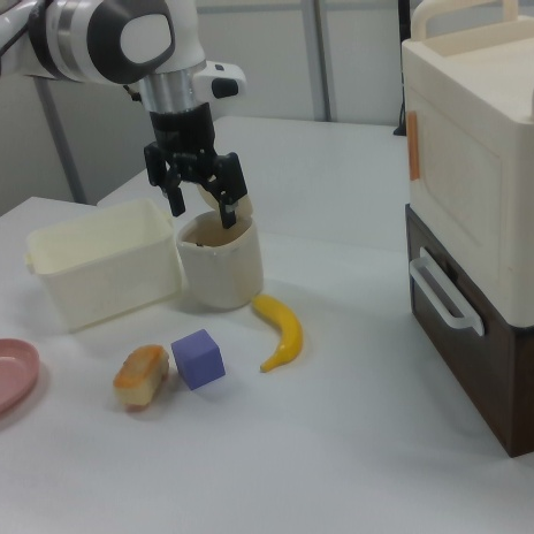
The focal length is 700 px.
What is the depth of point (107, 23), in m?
0.709
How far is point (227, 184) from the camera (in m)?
0.884
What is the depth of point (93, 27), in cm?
70.6
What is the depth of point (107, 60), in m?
0.722
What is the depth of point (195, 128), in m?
0.861
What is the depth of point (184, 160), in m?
0.906
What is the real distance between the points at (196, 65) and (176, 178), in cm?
17.4
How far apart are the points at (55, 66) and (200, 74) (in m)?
0.163
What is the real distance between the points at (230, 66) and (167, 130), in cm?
11.4
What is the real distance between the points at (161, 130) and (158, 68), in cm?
8.1
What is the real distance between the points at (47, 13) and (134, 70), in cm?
10.7
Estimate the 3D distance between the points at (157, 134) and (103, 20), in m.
0.185
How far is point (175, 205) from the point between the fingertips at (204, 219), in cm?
4.7
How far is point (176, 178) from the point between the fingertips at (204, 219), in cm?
6.6
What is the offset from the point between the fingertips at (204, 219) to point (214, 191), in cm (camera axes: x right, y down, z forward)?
2.2, -3.1, -5.9
